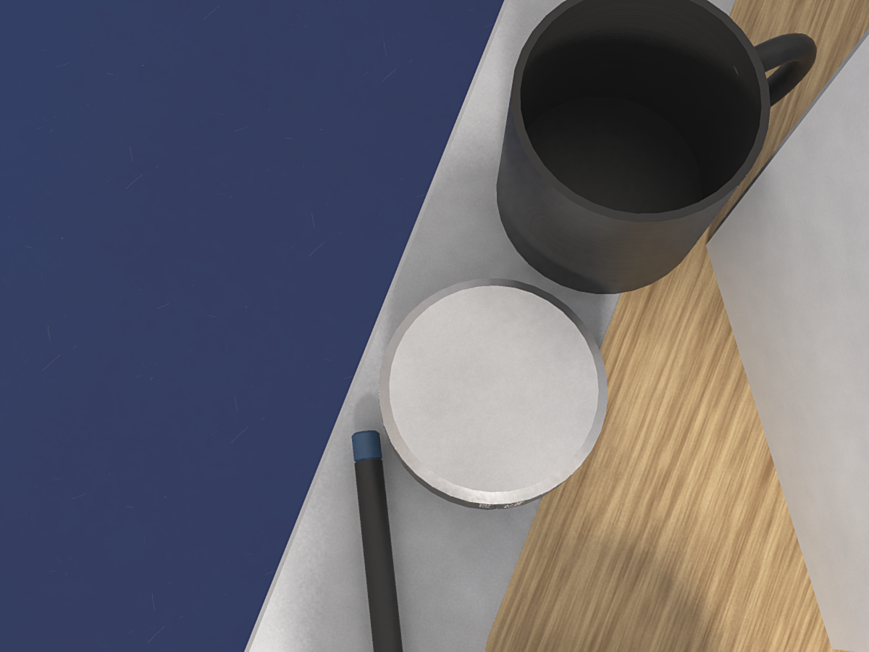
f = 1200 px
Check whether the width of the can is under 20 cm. Yep.
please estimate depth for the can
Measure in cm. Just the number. 44.1
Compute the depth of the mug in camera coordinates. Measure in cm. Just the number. 49.7
